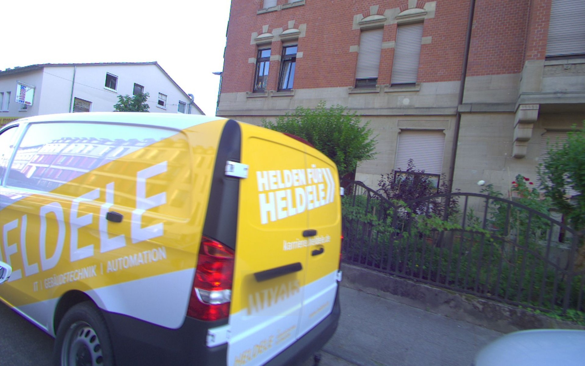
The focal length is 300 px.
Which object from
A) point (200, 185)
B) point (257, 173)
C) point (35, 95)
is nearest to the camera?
point (200, 185)

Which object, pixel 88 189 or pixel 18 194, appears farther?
pixel 18 194

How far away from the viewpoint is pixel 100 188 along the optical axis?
6.21 ft

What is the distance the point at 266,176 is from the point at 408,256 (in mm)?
3439

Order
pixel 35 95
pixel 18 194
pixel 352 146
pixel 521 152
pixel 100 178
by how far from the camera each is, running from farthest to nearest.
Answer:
pixel 35 95 → pixel 521 152 → pixel 352 146 → pixel 18 194 → pixel 100 178

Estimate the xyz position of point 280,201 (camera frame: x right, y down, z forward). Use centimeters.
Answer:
(-8, 6, 174)

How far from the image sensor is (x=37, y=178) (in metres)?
2.29

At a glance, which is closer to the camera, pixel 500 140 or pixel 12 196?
pixel 12 196

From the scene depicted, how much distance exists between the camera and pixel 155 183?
1590mm

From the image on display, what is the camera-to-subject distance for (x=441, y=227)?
165 inches

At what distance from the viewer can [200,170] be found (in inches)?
53.1

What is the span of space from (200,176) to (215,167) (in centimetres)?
8

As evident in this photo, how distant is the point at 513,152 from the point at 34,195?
1034 centimetres

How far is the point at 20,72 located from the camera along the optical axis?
24.9 meters

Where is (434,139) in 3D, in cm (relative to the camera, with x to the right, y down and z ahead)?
(471, -167, 1003)

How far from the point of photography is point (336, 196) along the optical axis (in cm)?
268

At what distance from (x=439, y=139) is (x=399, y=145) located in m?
1.26

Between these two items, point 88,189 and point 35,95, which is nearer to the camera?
point 88,189

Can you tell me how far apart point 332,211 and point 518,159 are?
27.8 feet

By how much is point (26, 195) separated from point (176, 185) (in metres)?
1.52

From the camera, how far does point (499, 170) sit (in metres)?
8.65

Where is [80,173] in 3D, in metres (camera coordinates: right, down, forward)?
(-1.45, -0.11, 2.04)

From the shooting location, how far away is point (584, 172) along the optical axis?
139 inches
